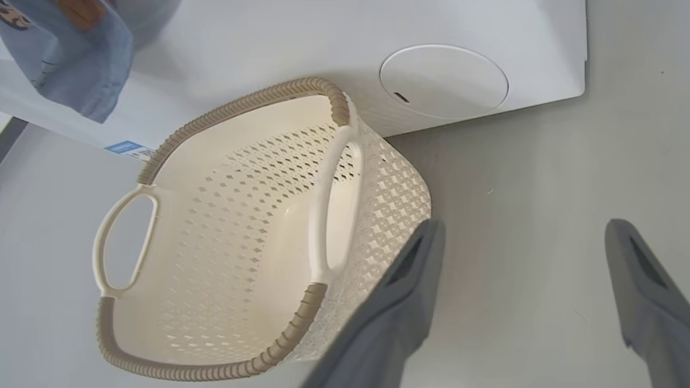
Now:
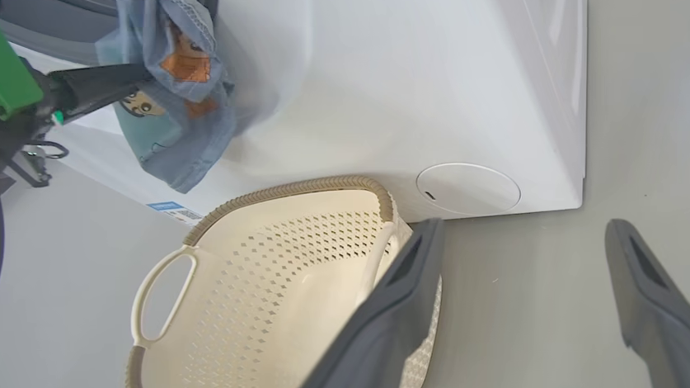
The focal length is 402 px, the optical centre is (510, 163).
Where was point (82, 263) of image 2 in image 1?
[75, 223]
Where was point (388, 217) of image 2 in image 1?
[343, 120]
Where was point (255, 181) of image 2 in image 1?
[200, 104]
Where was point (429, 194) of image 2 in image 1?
[400, 95]
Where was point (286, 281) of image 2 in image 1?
[267, 216]
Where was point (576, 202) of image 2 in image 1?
[578, 90]
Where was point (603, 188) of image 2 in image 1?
[609, 68]
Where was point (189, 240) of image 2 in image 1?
[143, 178]
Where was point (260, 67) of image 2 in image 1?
out of view
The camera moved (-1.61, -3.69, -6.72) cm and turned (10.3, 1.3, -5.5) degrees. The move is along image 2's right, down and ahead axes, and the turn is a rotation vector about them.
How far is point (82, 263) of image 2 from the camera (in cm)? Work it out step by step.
Same point in image 1: (75, 223)
Lens distortion: too large to triangulate
Estimated depth ≈ 74.9 cm
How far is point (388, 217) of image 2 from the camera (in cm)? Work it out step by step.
Same point in image 1: (343, 120)
Lens distortion: small
With the camera's turn undone = (343, 120) rotated by (-10.3, -1.3, 5.5) degrees = (335, 176)
Shift in x = 335 - 388 = -53 px
Pixels from centre = 335 - 510 = -175 px
Depth = (focal length × move right - pixels from centre × move ahead) / shift = (402 × (-1.61) - (-175) × (-6.72)) / (-53) = (-647.22 - 1176) / (-53) = -1823.22 / (-53) = 34.4 cm
